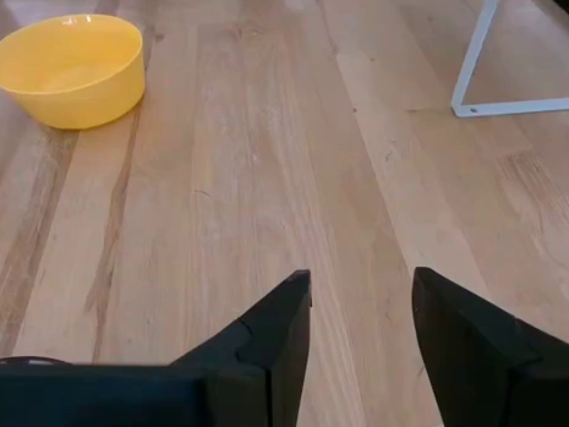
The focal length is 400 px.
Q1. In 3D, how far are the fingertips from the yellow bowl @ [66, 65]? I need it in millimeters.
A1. It measures 396 mm.

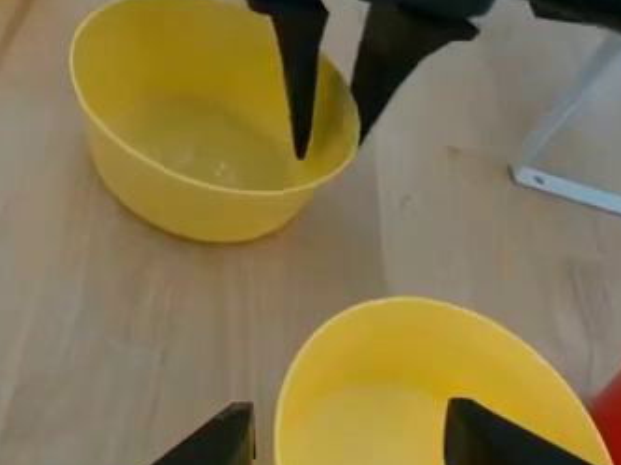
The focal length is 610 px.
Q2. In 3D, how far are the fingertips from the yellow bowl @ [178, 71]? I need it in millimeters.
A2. It measures 232 mm.

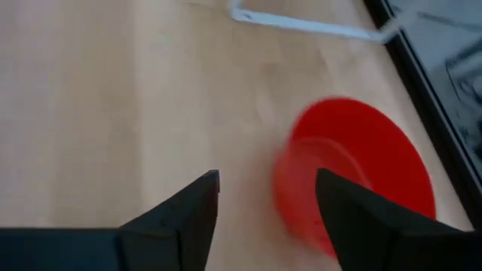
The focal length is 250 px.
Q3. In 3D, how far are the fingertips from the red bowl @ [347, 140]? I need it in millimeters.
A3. It measures 132 mm.

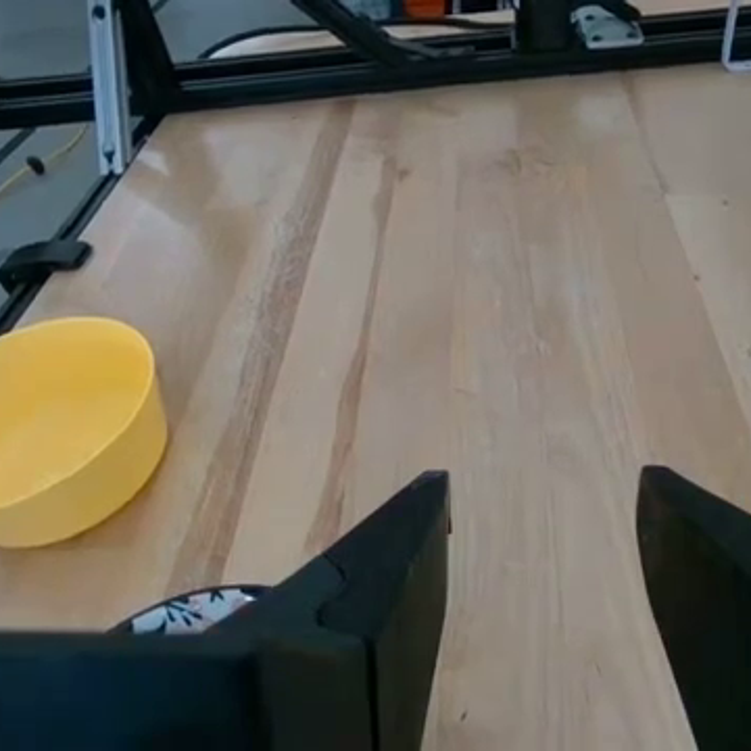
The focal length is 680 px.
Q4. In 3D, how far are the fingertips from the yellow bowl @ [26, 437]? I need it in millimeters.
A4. It measures 340 mm.

